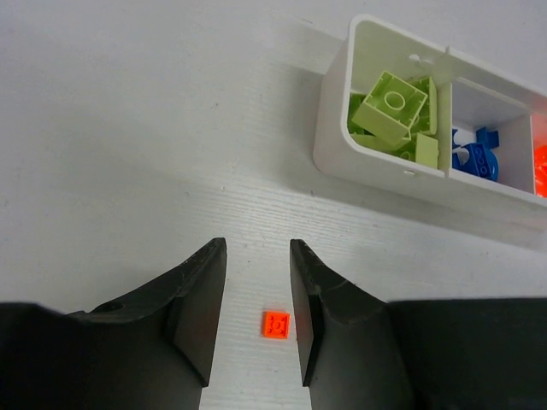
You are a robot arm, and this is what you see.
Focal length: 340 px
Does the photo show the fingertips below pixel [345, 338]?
No.

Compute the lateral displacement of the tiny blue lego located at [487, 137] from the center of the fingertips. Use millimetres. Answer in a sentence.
The side offset from the fingertips to the tiny blue lego located at [487, 137] works out to 199 mm to the right.

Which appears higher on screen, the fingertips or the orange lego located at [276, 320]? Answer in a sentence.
The fingertips are higher in the 2D image.

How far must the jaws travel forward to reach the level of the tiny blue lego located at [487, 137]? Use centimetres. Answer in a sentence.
The tiny blue lego located at [487, 137] lies ahead of the gripper tips, along the gripper axis, by 15.8 cm.

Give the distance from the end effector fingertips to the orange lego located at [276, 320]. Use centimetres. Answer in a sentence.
The distance from the fingertips to the orange lego located at [276, 320] is 8.8 cm.

